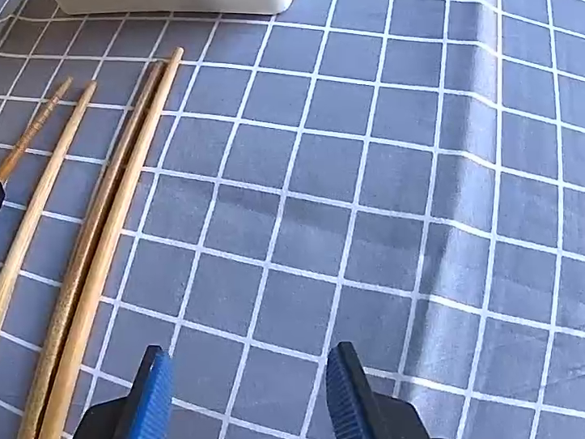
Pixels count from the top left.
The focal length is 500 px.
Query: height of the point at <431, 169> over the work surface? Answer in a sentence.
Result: Relative to the work surface, the height of the point at <431, 169> is 0.0 cm.
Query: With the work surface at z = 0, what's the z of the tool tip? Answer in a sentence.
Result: The fingertips are 3.3 cm off the work surface.
